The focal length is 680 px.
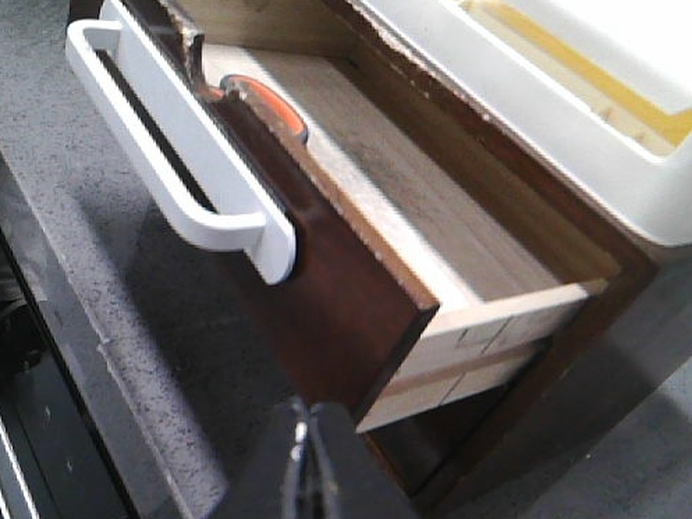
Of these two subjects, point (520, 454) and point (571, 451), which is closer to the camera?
point (520, 454)

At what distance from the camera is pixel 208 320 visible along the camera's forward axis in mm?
449

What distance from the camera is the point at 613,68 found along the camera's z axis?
298mm

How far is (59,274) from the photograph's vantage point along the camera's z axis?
0.435 meters

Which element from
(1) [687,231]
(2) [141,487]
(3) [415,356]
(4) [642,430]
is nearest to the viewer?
(3) [415,356]

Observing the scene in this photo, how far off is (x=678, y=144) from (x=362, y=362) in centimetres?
15.6

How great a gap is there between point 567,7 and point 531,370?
0.166 metres

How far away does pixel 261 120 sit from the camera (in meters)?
0.275

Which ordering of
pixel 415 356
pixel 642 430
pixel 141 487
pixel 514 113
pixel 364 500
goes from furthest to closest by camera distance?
pixel 642 430, pixel 141 487, pixel 514 113, pixel 415 356, pixel 364 500

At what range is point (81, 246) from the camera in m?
0.450

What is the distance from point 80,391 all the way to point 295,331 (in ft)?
0.732

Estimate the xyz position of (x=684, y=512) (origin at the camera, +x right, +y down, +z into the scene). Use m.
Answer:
(0.246, 0.185, 0.512)

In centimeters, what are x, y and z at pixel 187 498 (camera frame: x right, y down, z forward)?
(-8.2, 12.3, 34.7)

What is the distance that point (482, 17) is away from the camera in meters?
0.351

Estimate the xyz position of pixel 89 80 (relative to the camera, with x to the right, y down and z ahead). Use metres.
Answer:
(-0.118, -0.082, 0.310)

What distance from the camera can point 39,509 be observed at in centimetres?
54.6

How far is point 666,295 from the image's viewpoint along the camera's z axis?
1.037 ft

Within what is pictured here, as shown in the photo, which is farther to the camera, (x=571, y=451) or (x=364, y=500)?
(x=571, y=451)

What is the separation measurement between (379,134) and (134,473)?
26.7 cm

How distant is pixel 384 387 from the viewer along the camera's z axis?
9.84 inches

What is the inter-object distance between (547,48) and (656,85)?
0.059 m

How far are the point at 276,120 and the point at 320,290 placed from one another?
7.3 centimetres

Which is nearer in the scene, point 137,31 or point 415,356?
point 415,356
